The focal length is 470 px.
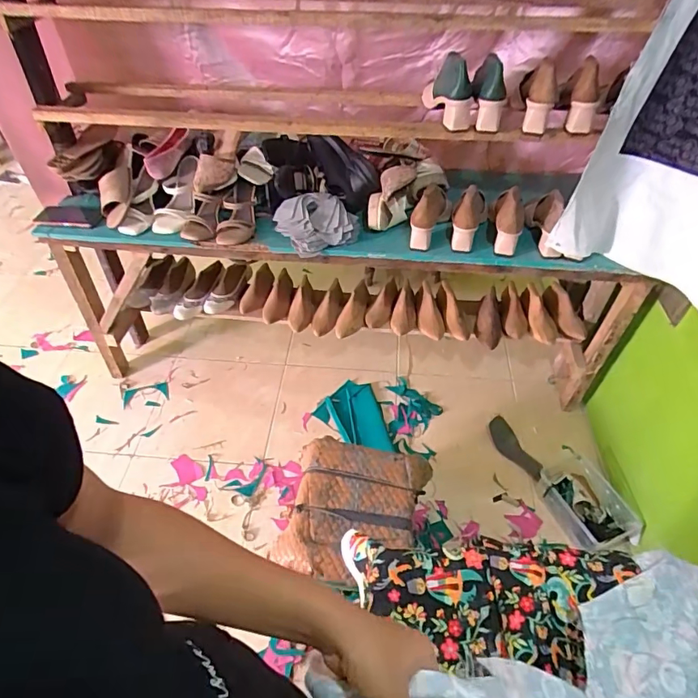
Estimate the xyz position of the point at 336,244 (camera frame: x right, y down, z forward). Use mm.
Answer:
(-31, -258, 1166)

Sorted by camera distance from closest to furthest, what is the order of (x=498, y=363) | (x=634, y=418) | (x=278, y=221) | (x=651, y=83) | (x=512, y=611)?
(x=512, y=611)
(x=651, y=83)
(x=278, y=221)
(x=634, y=418)
(x=498, y=363)

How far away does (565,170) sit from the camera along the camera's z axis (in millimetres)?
1398

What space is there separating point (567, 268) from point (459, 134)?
40.7cm

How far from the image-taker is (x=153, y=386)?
1.67 meters

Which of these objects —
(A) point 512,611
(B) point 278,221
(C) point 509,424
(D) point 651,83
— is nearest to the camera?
(A) point 512,611

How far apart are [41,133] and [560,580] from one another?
4.875 feet

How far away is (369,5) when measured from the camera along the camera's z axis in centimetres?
103.9

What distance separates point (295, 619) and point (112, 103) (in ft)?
4.58

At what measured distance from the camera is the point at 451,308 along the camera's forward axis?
4.916 feet

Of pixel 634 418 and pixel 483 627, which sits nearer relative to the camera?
pixel 483 627

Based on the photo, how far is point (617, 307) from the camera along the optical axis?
4.117 ft

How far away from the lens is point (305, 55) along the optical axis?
4.160 feet

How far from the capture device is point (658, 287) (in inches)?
45.63

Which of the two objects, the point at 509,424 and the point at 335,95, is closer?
the point at 335,95

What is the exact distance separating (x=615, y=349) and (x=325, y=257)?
2.864 ft

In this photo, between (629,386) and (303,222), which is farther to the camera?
(629,386)

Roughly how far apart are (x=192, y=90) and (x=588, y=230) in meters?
1.06

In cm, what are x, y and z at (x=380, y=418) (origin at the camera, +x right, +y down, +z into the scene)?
(10.5, 23.4, 160.1)

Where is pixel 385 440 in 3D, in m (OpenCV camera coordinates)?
(0.118, 0.299, 1.555)

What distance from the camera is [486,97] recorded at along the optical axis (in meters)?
0.99

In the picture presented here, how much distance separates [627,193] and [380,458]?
32.34 inches

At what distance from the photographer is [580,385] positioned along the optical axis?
59.79 inches
